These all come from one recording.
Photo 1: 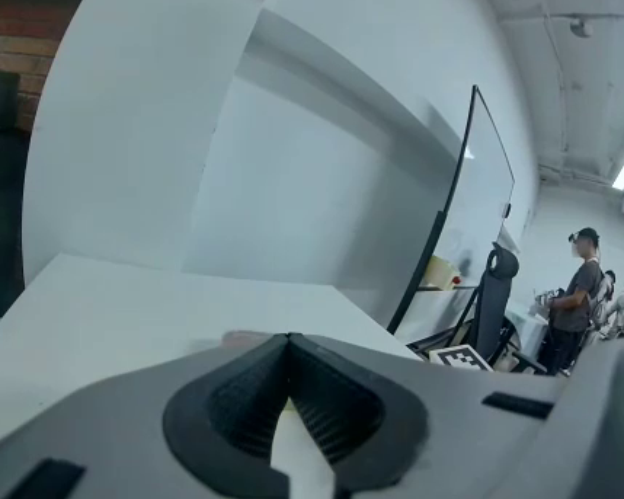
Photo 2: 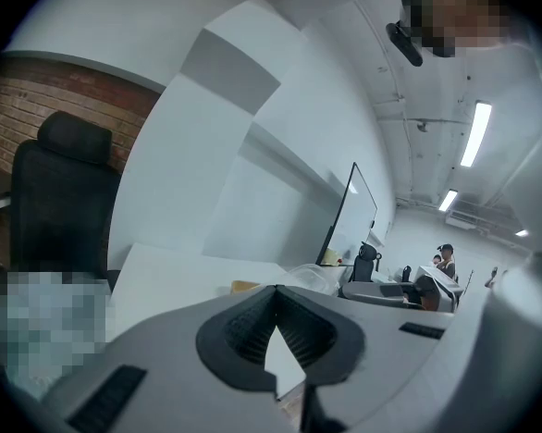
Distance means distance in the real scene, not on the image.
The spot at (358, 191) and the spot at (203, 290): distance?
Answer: 131.3 centimeters
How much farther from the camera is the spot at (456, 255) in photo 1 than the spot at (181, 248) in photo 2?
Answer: 41.4 centimeters
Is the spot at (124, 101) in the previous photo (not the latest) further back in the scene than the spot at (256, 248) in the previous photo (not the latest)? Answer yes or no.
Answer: No
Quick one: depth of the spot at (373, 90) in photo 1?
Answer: 66.0 centimeters
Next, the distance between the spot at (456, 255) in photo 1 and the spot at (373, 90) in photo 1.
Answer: 79.1 centimeters
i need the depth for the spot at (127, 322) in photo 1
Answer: 26.4 centimeters
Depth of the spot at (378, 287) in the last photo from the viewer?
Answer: 13.5 centimeters
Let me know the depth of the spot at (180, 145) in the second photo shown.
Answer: 45.4 centimeters
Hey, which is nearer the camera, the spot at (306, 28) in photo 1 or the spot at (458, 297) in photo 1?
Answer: The spot at (306, 28) in photo 1
